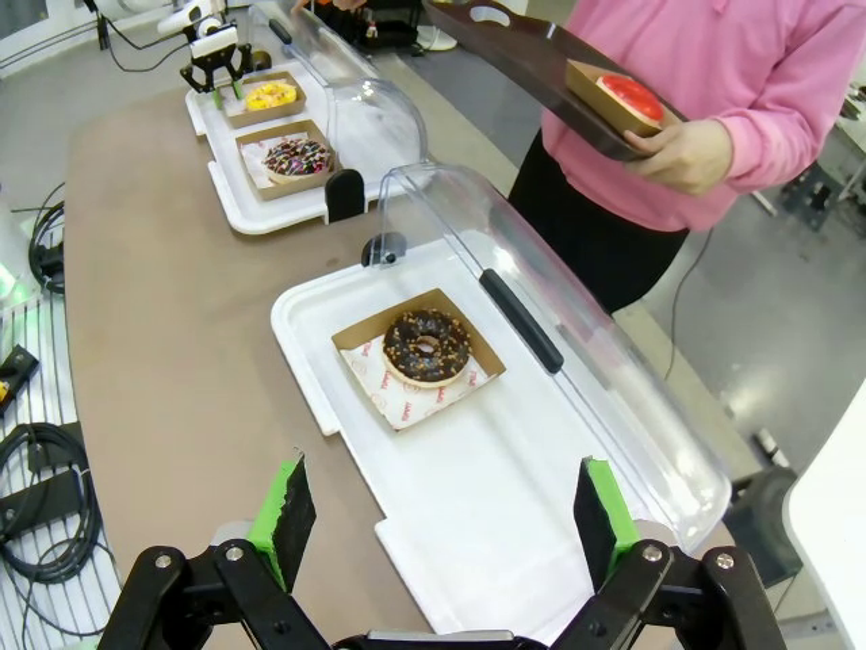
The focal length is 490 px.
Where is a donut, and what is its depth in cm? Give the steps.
Position in the image: (425, 344)
Edges: (389, 329), (464, 367)
Size in pixels = sqrt((464 - 389)^2 + (367 - 329)^2) = 84 px
True size: about 9.0 cm
Distance from the camera = focal length * true size / size in pixels = 490 * 9.0 / 84 = 52.5 cm
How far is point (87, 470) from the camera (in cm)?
52.7
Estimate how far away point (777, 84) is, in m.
0.400
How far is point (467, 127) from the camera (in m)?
2.438
